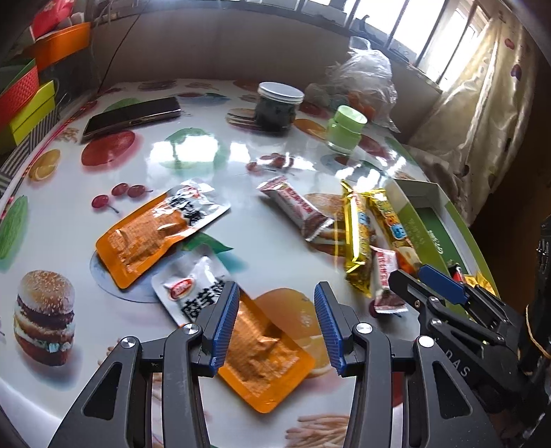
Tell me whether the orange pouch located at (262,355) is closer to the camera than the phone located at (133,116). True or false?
True
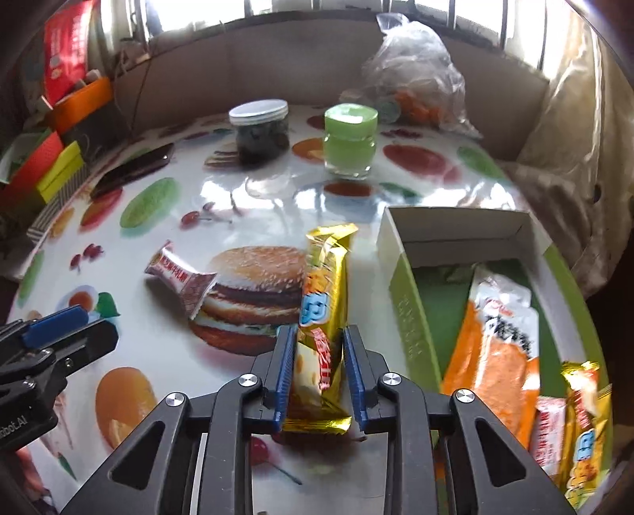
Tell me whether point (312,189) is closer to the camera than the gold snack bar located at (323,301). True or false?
False
